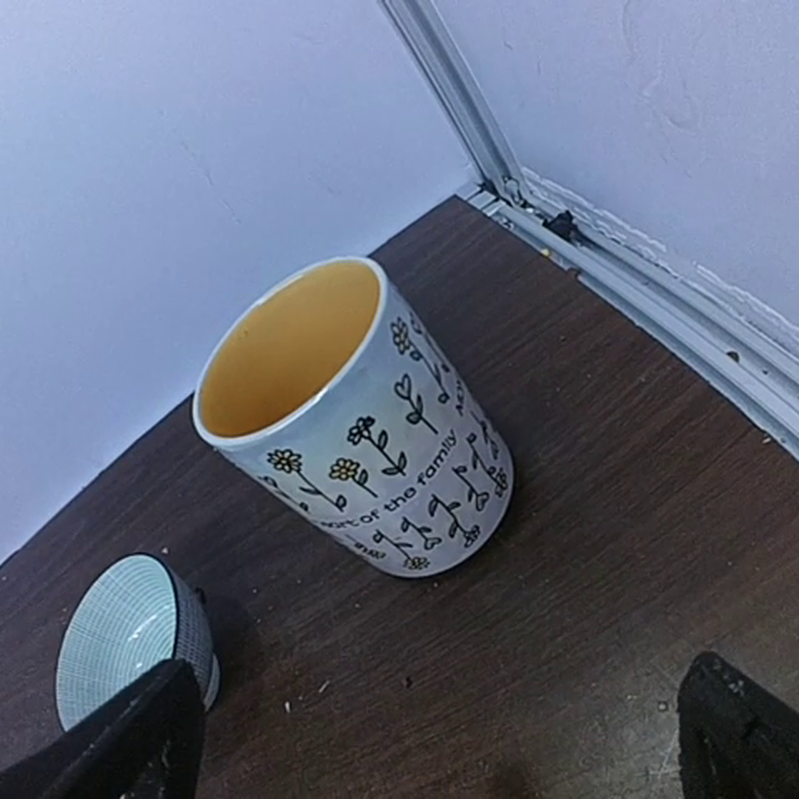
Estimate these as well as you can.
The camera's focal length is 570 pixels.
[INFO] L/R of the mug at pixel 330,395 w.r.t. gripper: left
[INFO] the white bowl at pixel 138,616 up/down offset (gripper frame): 14 cm down
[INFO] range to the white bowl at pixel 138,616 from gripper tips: 26 cm
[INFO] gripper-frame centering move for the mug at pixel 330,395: 3 cm left and 2 cm up
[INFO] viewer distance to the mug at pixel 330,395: 17 cm
